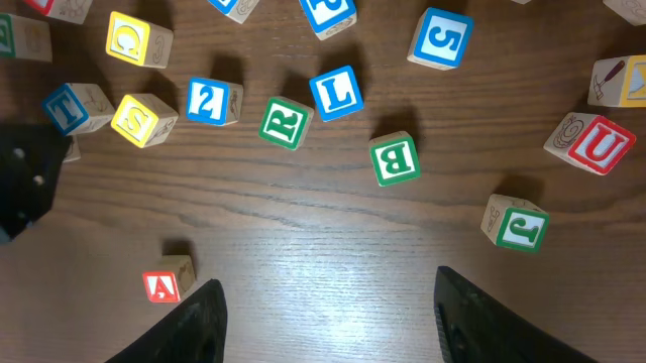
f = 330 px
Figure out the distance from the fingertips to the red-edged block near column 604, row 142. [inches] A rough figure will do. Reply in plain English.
About 9 inches from the red-edged block near column 604, row 142.
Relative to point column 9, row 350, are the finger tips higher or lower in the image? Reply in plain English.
The finger tips are higher in the image.
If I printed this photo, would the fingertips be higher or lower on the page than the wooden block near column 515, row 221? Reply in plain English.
The fingertips are lower in the photo.
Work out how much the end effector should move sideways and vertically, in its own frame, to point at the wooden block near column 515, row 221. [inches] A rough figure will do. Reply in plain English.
Go 5 inches to the right and 2 inches down.
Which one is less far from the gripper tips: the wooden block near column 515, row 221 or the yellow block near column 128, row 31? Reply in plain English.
the wooden block
